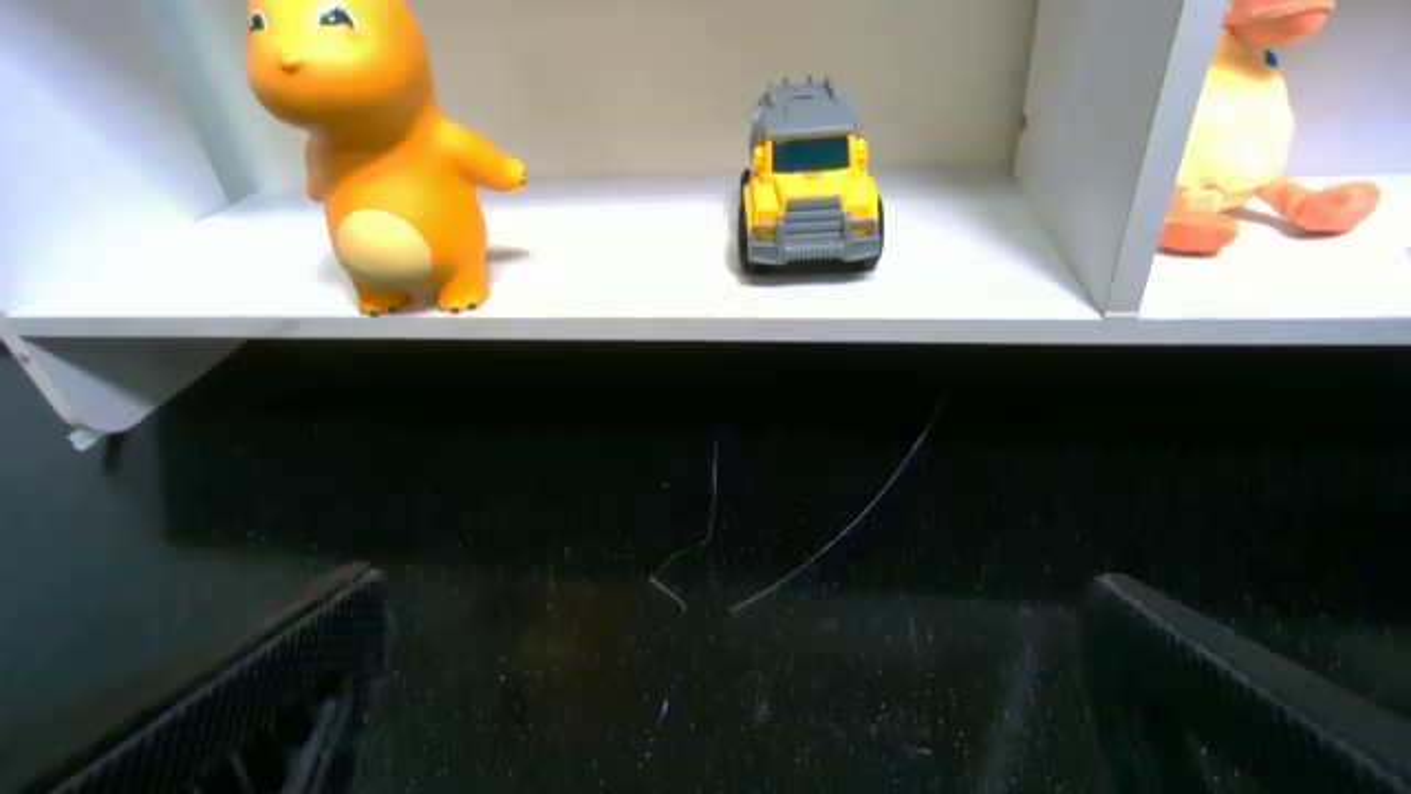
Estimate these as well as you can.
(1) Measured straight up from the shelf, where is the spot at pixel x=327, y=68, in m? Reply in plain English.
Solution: Its height is 0.109 m.
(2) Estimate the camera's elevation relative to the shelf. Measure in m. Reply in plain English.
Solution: It's 0.151 m up.
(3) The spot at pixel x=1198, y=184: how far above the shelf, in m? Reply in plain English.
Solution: It's 0.029 m up.
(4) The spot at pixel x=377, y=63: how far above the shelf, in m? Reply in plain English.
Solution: Its height is 0.108 m.
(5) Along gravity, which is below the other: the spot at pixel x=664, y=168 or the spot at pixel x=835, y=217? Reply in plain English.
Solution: The spot at pixel x=664, y=168 is lower.
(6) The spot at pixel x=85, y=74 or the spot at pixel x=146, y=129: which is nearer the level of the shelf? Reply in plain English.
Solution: The spot at pixel x=146, y=129 is lower.
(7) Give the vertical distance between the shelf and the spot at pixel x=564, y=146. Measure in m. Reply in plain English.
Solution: Its height is 0.019 m.
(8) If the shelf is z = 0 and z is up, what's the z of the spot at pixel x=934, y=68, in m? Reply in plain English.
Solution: Its height is 0.055 m.
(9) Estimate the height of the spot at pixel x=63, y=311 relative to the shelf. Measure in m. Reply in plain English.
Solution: Its height is 0.000 m.
